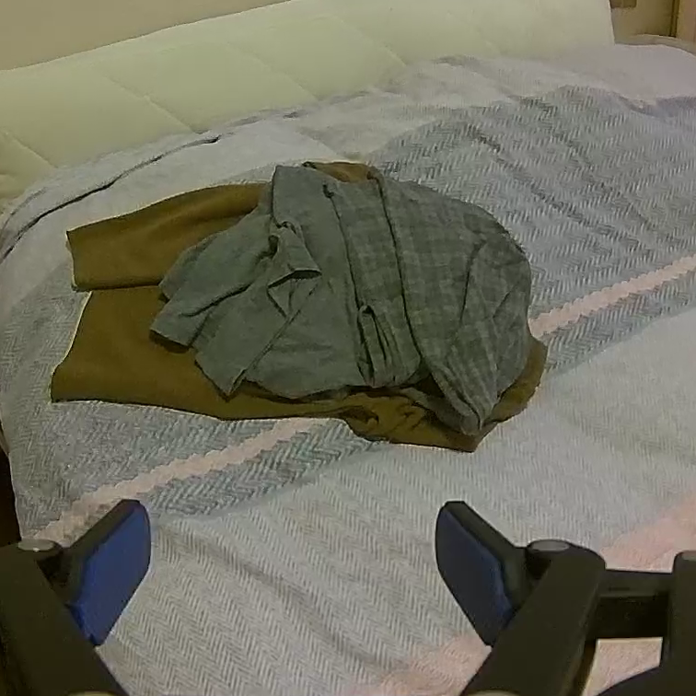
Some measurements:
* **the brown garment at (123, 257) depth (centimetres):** 77.7
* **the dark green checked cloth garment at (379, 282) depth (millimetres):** 695
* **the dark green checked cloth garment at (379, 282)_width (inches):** 14.9
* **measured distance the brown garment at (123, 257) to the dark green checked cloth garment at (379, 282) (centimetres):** 29.5
